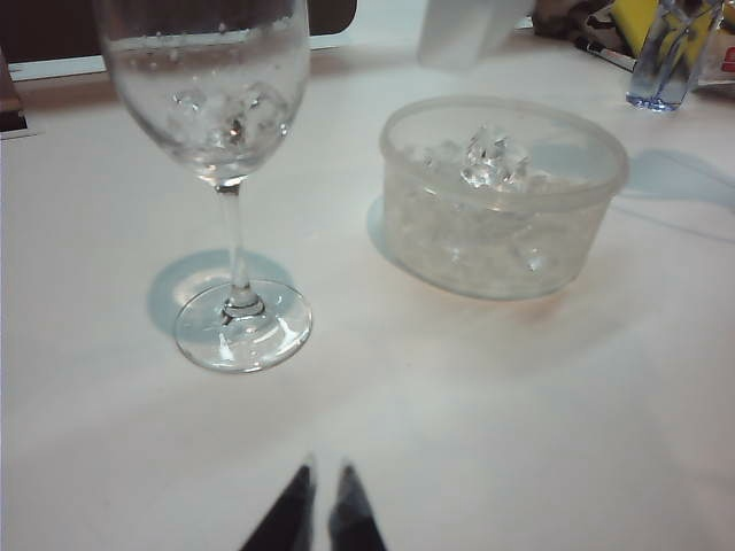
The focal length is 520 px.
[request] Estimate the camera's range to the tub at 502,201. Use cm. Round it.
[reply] 28 cm
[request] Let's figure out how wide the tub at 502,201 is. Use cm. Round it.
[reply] 14 cm
